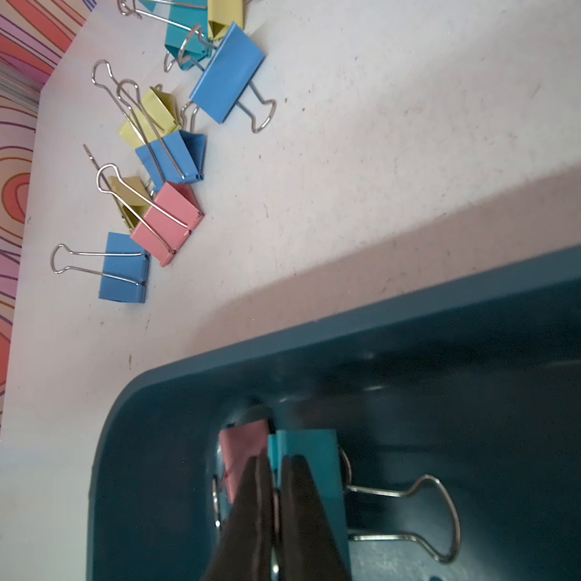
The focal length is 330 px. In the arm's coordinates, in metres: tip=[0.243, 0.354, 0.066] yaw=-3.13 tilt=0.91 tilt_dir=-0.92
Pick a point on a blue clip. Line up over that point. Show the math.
Blue clip: at (183, 144)
Going straight down, the gripper lands at: (363, 444)
Gap right in the picture ≈ -0.117 m
Gap up in the picture ≈ 0.172 m
Picture right, in the arm's axes = (cos(yaw), sin(yaw)) = (cos(-3.13), sin(-3.13)) = (-1.000, -0.012)
Picture up, in the arm's axes = (-sin(yaw), cos(yaw)) = (0.012, -1.000)
Move = gap right × picture right + gap up × picture up = -0.117 × (-1.000, -0.012) + 0.172 × (0.012, -1.000) = (0.119, -0.171) m
Target = tip + move = (0.243, 0.354) + (0.119, -0.171) = (0.362, 0.183) m
Length of the move = √(0.119² + (-0.171)²) = 0.208 m
Already lined up (within 0.02 m)? 0.208 ≥ 0.02, so no
